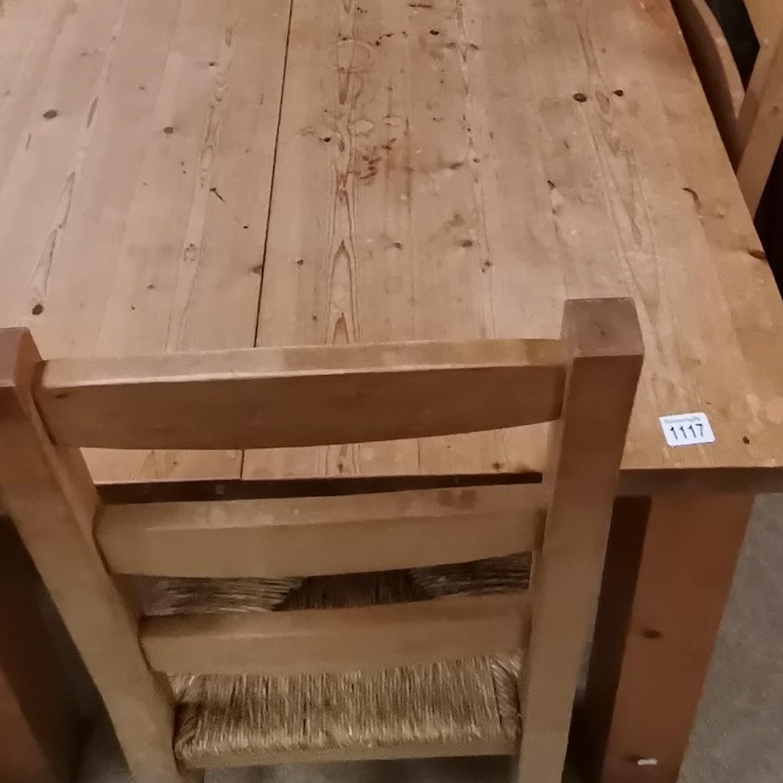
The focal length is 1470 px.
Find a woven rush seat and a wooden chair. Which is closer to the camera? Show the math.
Woven rush seat: at (345, 696), depth ≈ 138.3 cm
Wooden chair: at (320, 570), depth ≈ 113.2 cm
Comparison: 113.2 < 138.3
Closer to the camera: wooden chair
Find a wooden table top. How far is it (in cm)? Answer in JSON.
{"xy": [294, 125], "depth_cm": 151.2}
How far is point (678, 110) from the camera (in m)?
1.500
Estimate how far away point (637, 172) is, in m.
1.430
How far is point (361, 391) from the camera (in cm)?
97.1
